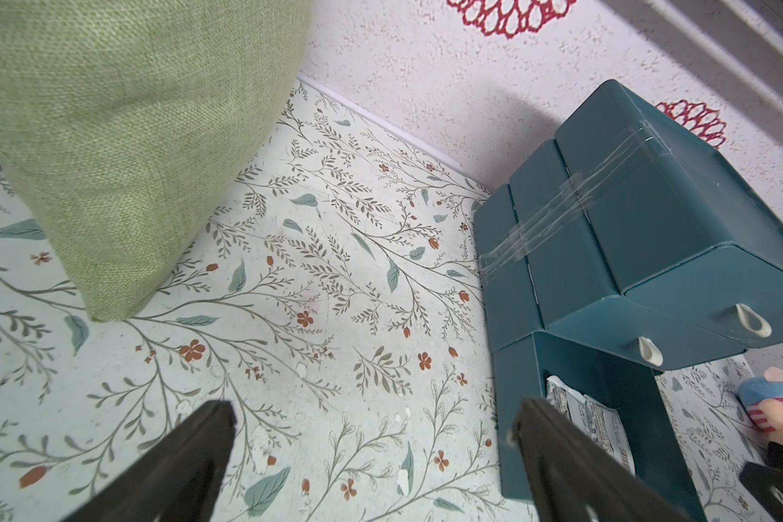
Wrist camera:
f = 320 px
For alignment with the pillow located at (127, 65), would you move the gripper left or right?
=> It's left for the pillow located at (127, 65).
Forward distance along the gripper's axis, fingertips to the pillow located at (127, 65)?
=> Something like 9.9 centimetres.
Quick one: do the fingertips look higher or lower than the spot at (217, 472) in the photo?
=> The fingertips are higher in the photo.
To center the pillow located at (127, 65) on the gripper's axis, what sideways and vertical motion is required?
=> It's 11.6 centimetres left and 8.8 centimetres up.
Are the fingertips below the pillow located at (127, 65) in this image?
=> Yes.
